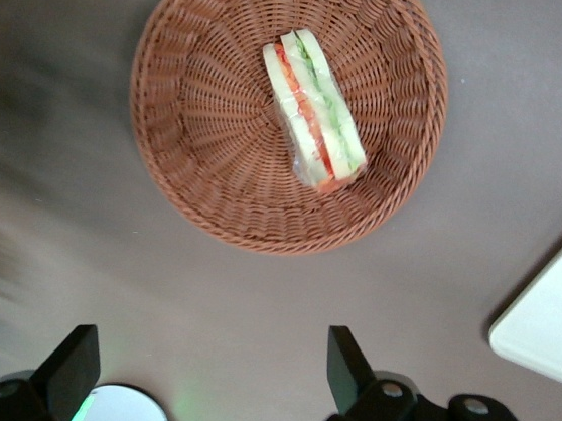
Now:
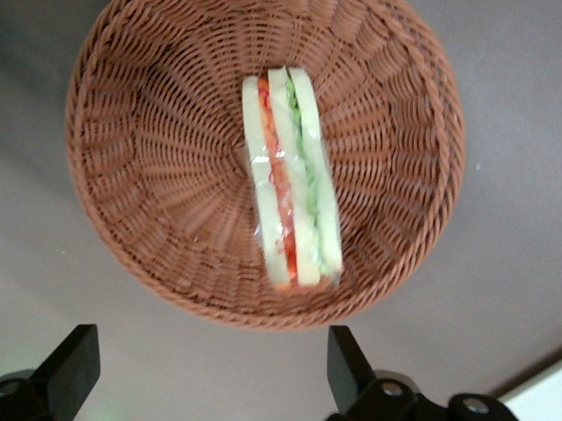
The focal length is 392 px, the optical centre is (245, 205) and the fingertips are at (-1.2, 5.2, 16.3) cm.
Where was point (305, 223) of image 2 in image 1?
[332, 134]
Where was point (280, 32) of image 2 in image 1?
[284, 7]
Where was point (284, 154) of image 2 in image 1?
[305, 92]
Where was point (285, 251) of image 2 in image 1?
[321, 157]
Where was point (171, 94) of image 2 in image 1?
[207, 74]
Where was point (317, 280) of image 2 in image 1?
[350, 173]
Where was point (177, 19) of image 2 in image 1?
[204, 14]
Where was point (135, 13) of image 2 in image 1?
[174, 14]
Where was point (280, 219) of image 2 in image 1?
[312, 136]
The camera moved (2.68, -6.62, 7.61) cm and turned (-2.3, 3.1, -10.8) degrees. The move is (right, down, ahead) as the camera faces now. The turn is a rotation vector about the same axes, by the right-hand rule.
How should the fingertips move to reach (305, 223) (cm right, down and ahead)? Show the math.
In image 1: (332, 134)
Lens distortion: small
With the camera's turn undone = (332, 134) rotated by (2.3, -3.1, 10.8) degrees = (324, 134)
Parallax in y = 134 - 223 = -89 px
Pixels from centre = 134 - 205 = -71 px
Depth = (focal length * move down - pixels from centre * move ahead) / parallax = (392 * (-6.62) - (-71) * 7.61) / (-89) = (-2595.04 - (-540.31)) / (-89) = -2054.73 / (-89) = 23.1 cm
Right of the camera = (x - centre x) * depth / focal length = (305 - 245) * 23.1 / 392 = 3.5 cm
Down from the camera = (y - centre y) * depth / focal length = (223 - 205) * 23.1 / 392 = 1.1 cm
Offset = (right, down, depth) - fingertips = (3.5, 1.1, 23.1) - (-1.2, 5.2, 16.3) = (4.7, -4.1, 6.8) cm
Between the fingers? no
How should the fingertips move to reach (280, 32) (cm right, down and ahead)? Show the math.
In image 1: (284, 7)
Lens distortion: small
With the camera's turn undone = (284, 7) rotated by (2.3, -3.1, 10.8) degrees = (302, -3)
Parallax in y = -3 - 32 = -35 px
Pixels from centre = -3 - 205 = -208 px
Depth = (focal length * move down - pixels from centre * move ahead) / parallax = (392 * (-6.62) - (-208) * 7.61) / (-35) = (-2595.04 - (-1582.88)) / (-35) = -1012.16 / (-35) = 28.9 cm
Right of the camera = (x - centre x) * depth / focal length = (280 - 245) * 28.9 / 392 = 2.6 cm
Down from the camera = (y - centre y) * depth / focal length = (32 - 205) * 28.9 / 392 = -12.8 cm
Offset = (right, down, depth) - fingertips = (2.6, -12.8, 28.9) - (-1.2, 5.2, 16.3) = (3.8, -18.0, 12.6) cm
Between the fingers? no
